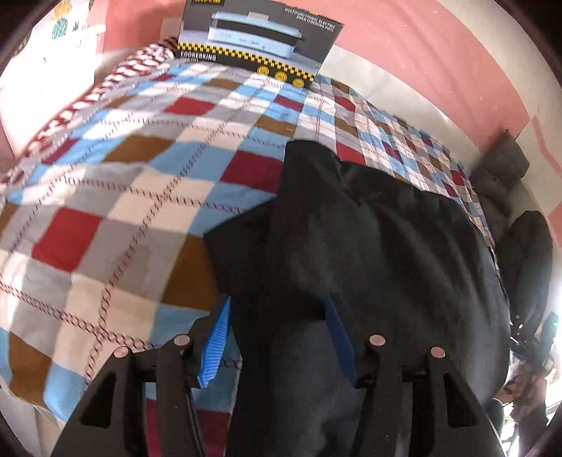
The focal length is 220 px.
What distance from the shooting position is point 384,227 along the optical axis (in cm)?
17.0

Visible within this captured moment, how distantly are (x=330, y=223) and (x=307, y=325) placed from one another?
2.91 inches

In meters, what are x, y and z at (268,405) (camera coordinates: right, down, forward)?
(-0.005, 0.095, 0.099)

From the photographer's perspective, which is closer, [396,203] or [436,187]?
[396,203]

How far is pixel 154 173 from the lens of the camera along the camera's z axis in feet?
0.67

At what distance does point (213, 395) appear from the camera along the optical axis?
12.2 centimetres

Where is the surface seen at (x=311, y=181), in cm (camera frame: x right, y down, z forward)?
(2.7, -5.0, 17.2)

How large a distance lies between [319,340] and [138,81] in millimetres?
549

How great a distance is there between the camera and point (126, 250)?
6.02 inches

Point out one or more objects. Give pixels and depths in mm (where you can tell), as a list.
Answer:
- checked bedspread (116, 211): 166 mm
- large black garment (368, 253): 154 mm
- cooker box (260, 45)

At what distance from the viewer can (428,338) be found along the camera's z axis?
124 millimetres

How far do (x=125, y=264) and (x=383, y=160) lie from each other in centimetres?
52.0

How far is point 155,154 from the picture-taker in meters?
0.22

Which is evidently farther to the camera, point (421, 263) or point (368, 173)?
point (368, 173)

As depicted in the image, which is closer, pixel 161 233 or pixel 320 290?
pixel 320 290

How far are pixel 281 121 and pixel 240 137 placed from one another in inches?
4.75

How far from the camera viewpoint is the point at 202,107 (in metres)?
0.31

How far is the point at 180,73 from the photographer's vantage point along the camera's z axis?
0.36 meters
